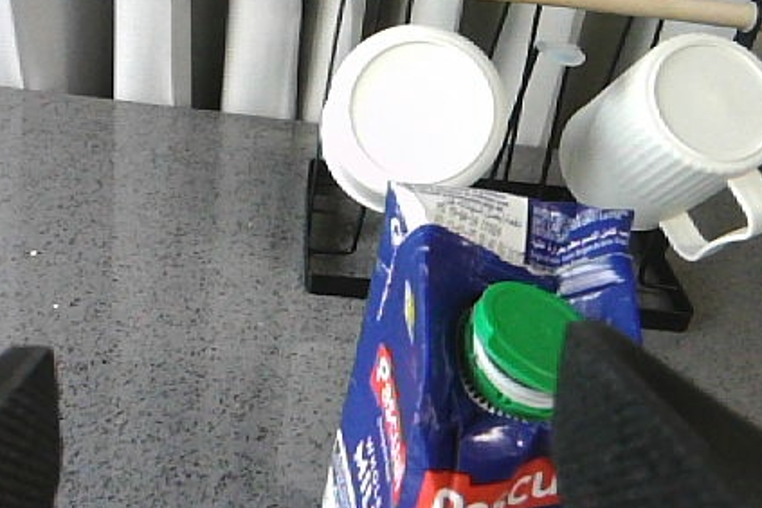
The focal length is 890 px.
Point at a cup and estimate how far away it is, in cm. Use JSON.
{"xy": [681, 128], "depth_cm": 42.2}
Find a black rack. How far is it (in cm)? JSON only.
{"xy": [334, 218], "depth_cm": 56.1}
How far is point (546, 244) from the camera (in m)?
0.235
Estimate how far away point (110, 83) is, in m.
0.709
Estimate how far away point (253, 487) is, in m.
0.387
